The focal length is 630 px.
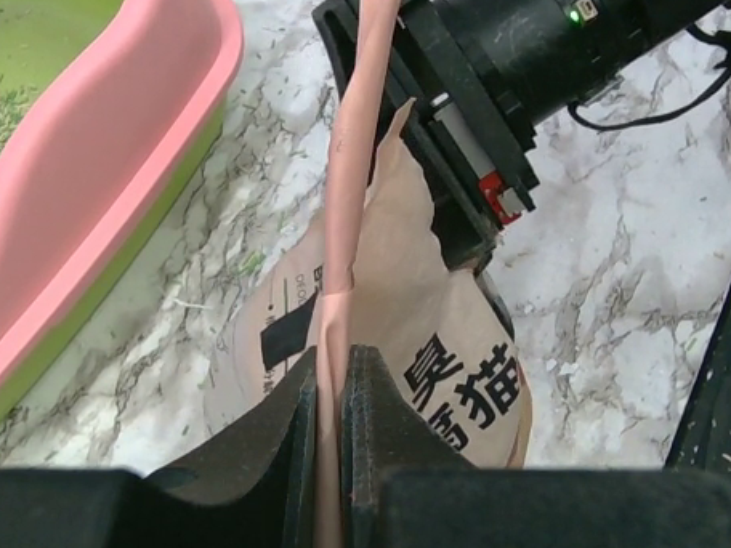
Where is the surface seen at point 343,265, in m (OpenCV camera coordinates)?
(-0.005, -0.002, 0.146)

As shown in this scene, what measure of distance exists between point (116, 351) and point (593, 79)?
12.30 inches

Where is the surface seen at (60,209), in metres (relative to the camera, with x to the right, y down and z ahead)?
(-0.147, -0.031, 0.303)

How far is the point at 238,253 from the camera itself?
0.41m

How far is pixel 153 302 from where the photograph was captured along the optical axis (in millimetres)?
401

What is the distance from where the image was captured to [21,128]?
27.9cm

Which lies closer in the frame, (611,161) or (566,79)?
(566,79)

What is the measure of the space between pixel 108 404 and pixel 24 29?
0.983ft

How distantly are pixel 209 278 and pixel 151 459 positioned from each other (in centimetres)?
11.6

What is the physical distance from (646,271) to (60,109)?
356 mm

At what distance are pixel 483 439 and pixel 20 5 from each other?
1.582ft

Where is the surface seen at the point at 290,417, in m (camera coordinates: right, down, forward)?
(-0.012, 0.022, 0.098)

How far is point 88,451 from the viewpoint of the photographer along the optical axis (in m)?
0.37

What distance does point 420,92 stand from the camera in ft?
0.69

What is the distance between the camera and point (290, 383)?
115mm

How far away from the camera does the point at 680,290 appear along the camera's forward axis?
1.337 feet

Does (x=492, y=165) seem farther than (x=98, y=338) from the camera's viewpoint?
No

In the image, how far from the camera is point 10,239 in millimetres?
286

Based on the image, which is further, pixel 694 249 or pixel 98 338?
pixel 694 249

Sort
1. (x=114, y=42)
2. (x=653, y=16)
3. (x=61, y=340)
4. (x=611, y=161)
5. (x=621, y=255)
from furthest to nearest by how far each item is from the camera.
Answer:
(x=611, y=161) → (x=621, y=255) → (x=61, y=340) → (x=114, y=42) → (x=653, y=16)

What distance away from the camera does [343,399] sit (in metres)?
0.11

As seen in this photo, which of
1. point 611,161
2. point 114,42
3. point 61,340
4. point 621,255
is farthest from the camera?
point 611,161

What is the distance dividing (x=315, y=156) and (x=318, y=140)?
0.01m
